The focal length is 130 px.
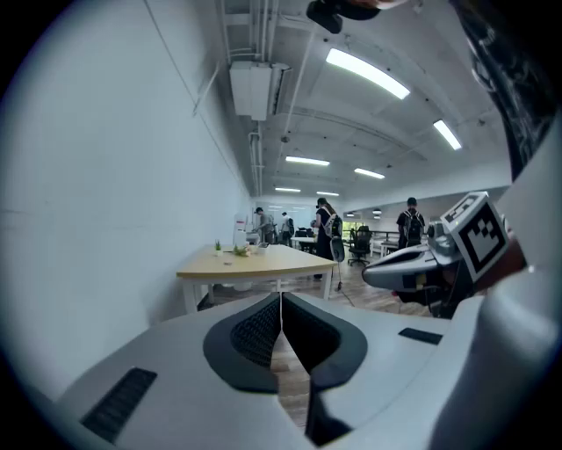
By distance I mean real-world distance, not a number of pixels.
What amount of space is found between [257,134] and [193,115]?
1660mm

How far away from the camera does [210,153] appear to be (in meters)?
1.530

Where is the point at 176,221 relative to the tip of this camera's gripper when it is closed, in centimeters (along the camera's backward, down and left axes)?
(-84.9, -9.7, 87.8)

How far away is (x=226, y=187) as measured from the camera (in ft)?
8.077

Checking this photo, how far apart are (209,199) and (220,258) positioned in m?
1.113

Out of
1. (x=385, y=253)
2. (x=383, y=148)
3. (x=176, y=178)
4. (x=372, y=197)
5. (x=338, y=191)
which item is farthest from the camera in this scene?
(x=338, y=191)

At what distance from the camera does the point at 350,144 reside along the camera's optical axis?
11.539ft

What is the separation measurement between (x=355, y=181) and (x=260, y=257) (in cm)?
611.2

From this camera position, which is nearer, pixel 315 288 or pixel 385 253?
pixel 315 288

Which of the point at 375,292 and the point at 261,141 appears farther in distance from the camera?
the point at 261,141

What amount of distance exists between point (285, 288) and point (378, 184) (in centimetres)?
550.0

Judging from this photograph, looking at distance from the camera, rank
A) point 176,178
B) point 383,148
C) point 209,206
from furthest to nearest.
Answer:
point 383,148 → point 209,206 → point 176,178

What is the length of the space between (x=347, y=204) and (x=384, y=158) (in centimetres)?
236.4

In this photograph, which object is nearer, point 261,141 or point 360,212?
point 261,141

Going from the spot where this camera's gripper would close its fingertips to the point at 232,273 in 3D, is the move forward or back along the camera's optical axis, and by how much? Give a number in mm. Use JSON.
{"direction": "forward", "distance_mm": 543}

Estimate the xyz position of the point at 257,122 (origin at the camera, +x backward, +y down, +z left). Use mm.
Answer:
(-2074, -1939, 413)

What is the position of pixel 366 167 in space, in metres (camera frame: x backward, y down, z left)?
(-4.643, -2.463, -3.563)

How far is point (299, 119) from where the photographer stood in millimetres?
2720

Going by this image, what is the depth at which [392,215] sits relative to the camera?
4213 mm

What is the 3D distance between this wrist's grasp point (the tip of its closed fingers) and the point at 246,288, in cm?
217.2

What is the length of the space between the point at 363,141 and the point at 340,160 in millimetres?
1290

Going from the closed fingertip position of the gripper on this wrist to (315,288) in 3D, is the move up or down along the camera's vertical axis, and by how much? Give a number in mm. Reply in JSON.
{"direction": "down", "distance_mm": 994}

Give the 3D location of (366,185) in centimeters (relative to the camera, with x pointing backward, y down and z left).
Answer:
(-498.6, -181.2, -371.7)

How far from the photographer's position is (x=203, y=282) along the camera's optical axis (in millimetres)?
605

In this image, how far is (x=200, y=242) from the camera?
143.3 cm

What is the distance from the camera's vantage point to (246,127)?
9.235ft

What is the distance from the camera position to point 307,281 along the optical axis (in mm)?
2429
